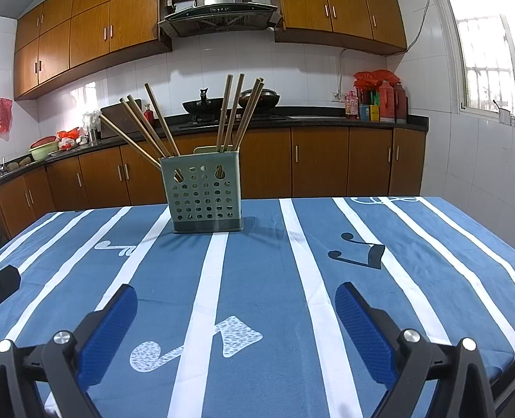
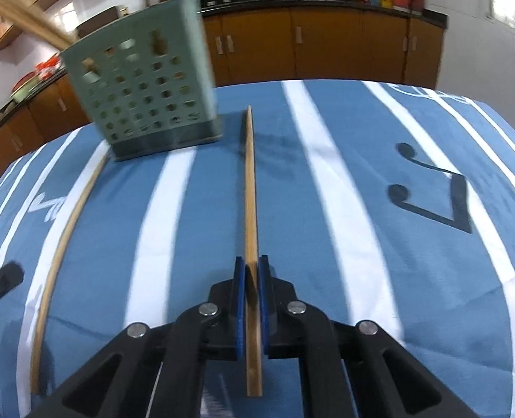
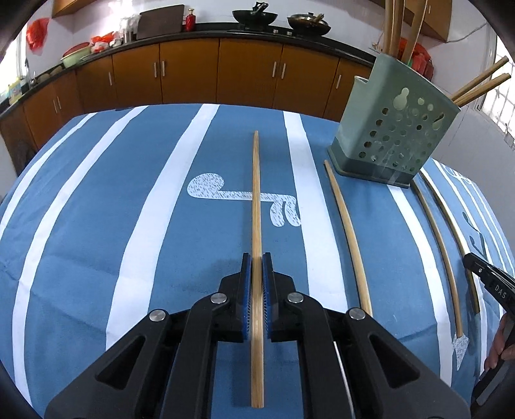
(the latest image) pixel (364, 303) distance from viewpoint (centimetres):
11
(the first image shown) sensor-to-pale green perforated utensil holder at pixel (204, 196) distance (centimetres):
40
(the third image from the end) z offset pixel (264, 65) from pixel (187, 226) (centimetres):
137
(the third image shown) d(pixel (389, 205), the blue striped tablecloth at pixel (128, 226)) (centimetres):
26
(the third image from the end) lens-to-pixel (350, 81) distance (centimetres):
189
